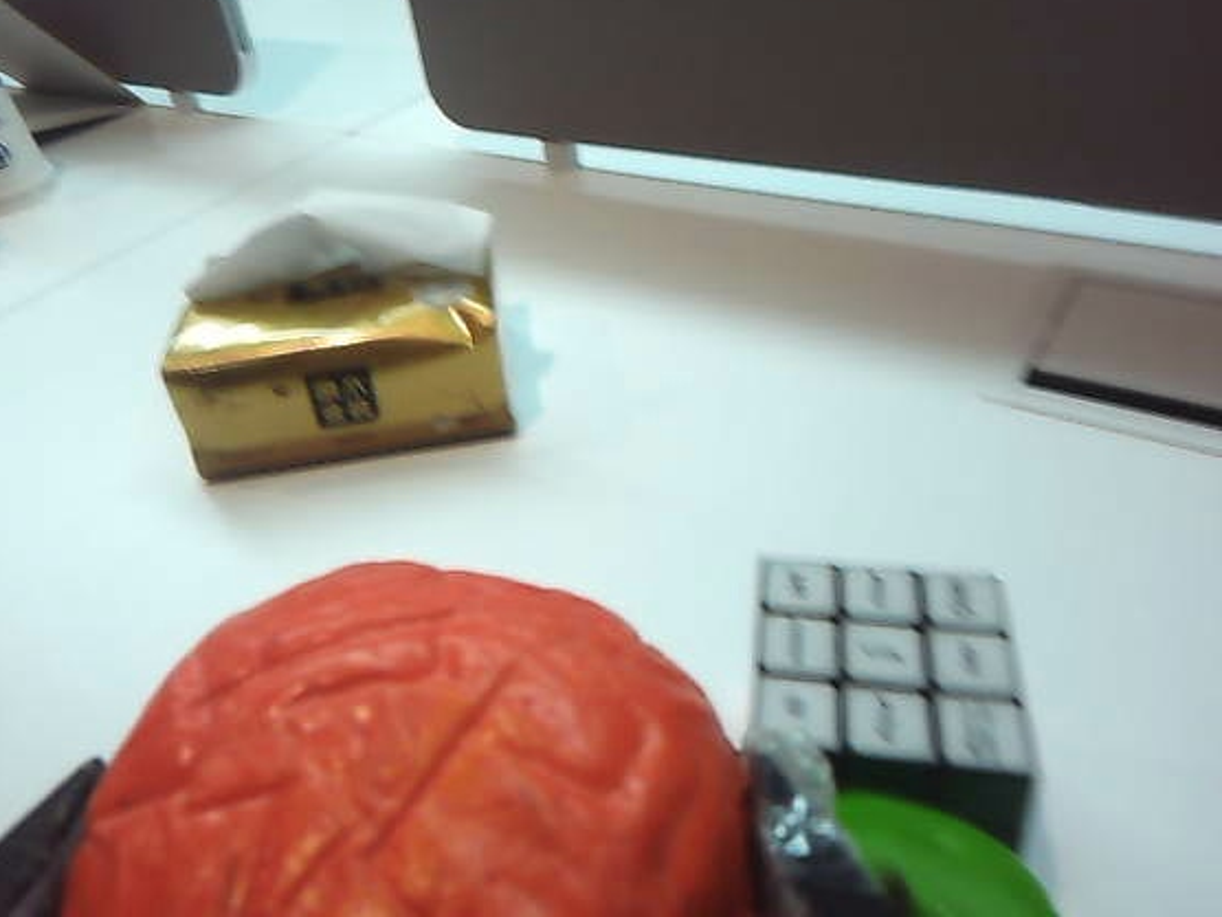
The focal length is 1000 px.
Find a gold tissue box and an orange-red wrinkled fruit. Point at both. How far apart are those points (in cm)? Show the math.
Gold tissue box: at (339, 366), depth: about 39.5 cm
Orange-red wrinkled fruit: at (398, 739), depth: about 8.3 cm
Difference in the image plane: about 7.5 cm
Depth difference = 39.5 - 8.3 = 31.2 cm
Total distance = sqrt(difference in the image plane^2 + depth difference^2) = sqrt(7.5^2 + 31.2^2) = 32.1 cm
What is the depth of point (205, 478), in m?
0.421
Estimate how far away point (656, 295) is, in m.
0.503
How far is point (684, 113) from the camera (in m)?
0.570
